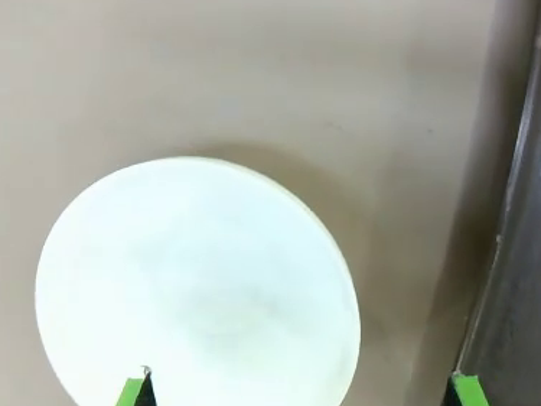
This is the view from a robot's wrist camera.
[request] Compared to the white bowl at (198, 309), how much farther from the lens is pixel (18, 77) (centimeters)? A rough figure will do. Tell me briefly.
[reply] 4 cm, approximately.
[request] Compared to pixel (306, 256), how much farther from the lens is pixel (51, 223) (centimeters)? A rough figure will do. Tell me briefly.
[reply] 6 cm, approximately.
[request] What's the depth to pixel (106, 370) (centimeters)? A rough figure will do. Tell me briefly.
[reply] 17 cm or so.
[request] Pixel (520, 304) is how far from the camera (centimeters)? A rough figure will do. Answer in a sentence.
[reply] It's about 19 cm away.
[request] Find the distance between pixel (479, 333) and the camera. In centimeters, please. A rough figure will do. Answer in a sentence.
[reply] The camera is 20 cm from pixel (479, 333).
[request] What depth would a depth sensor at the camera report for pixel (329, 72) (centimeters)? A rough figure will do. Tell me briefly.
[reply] Roughly 19 cm from the viewpoint.
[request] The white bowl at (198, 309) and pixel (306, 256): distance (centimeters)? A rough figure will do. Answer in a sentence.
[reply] My estimate is 4 cm.
